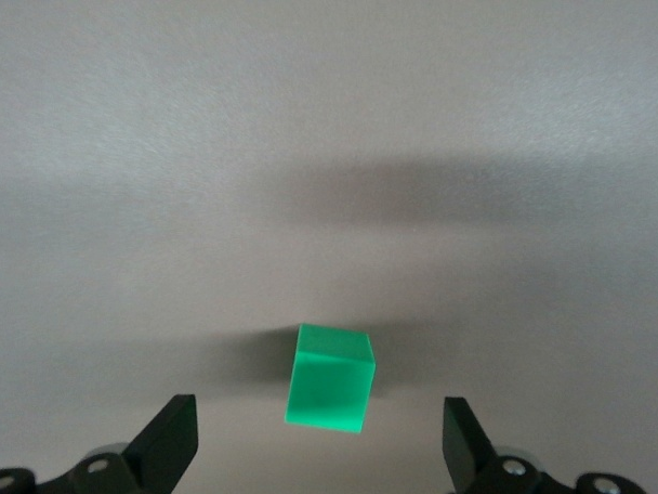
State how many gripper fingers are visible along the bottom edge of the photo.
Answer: There are two gripper fingers visible.
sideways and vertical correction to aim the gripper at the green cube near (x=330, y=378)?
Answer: 0.004 m right, 0.017 m up
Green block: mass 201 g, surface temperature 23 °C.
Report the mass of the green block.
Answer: 201 g
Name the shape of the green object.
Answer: A cube
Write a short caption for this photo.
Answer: Green block between two black gripper fingers
